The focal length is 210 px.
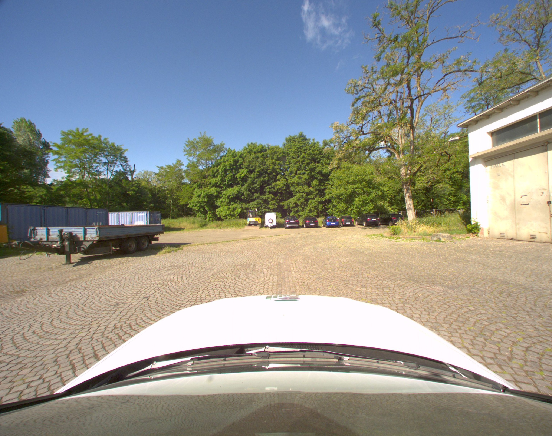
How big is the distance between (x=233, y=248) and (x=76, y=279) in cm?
577

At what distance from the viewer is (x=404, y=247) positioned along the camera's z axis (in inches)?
324

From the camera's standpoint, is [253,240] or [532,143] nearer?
[532,143]

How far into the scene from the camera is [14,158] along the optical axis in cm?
2287

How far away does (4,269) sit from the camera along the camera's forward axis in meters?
7.07

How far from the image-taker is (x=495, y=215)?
9.27 metres

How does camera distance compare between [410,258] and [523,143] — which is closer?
[410,258]

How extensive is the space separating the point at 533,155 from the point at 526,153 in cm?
24

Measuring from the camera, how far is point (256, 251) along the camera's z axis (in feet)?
30.0

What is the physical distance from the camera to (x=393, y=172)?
1405 cm

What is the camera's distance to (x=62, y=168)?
30.1 metres

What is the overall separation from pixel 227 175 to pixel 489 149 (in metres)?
36.4

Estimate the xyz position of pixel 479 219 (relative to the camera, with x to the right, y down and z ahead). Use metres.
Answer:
(9.55, 0.11, 9.90)

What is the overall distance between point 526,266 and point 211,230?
2638cm

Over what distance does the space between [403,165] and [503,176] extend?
4.75 meters

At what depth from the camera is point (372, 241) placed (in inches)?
439

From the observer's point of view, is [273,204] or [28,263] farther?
[273,204]

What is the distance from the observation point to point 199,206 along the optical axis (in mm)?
38325

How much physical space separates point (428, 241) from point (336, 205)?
2949 cm

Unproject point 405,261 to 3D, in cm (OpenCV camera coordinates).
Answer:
(364, 129, 600)

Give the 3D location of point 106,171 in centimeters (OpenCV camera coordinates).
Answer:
(-2918, -748, 3469)

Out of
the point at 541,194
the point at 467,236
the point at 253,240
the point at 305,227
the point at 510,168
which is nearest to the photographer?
the point at 541,194

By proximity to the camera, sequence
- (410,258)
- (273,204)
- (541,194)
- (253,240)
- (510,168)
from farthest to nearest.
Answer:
(273,204)
(253,240)
(510,168)
(541,194)
(410,258)
